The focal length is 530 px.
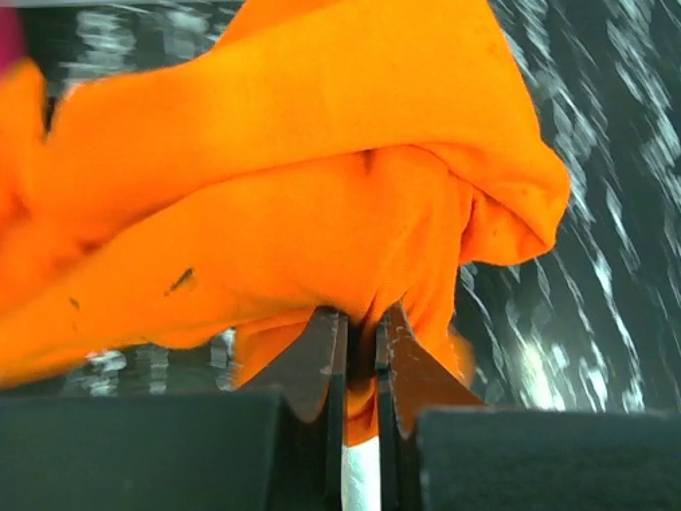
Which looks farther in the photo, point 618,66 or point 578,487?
point 618,66

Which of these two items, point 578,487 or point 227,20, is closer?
point 578,487

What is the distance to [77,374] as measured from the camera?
438 mm

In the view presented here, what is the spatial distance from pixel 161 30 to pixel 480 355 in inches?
17.02

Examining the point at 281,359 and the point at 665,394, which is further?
the point at 665,394

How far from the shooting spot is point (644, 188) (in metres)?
0.547

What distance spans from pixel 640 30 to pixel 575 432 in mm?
708

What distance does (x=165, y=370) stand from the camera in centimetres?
44.8

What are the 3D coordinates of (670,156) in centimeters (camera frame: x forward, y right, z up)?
(56.0, 37.2, 11.1)

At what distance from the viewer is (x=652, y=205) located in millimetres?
544

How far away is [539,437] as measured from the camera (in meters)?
0.036

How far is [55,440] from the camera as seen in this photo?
0.033 m

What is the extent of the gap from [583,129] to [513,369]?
0.271 meters

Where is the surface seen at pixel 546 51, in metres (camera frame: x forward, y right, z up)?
(0.562, 0.229, 0.227)

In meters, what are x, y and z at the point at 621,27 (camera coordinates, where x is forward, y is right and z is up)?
(0.583, 0.330, 0.268)

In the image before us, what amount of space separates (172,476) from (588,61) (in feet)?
2.135

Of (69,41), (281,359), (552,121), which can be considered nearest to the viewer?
(281,359)

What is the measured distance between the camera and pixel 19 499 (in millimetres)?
31

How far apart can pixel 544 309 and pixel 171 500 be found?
0.515 metres

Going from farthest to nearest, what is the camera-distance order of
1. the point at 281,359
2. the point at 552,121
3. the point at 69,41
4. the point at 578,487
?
the point at 552,121 → the point at 69,41 → the point at 281,359 → the point at 578,487

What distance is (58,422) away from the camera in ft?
0.111

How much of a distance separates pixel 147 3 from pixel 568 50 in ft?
1.471

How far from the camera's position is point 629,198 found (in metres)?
0.542
